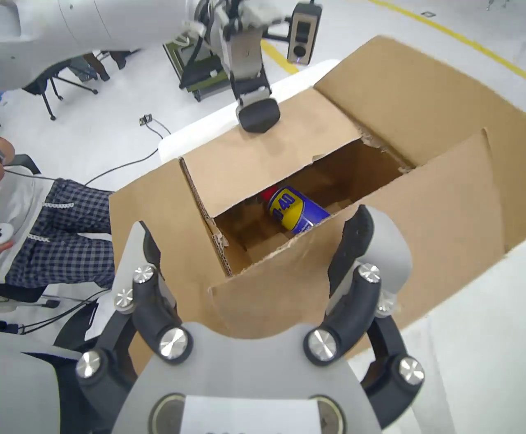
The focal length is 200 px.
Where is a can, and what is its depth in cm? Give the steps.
Pixel: (293, 209)
Edges: (285, 228), (307, 197)
Size in pixels = sqrt((307 - 285)**2 + (228 - 197)**2) = 38 px
Real size ~ 6.1 cm
Depth = focal length * real size / size in pixels = 200 * 6.1 / 38 = 32.1 cm
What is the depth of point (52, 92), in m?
2.193
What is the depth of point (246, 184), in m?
0.247
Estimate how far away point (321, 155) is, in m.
0.240
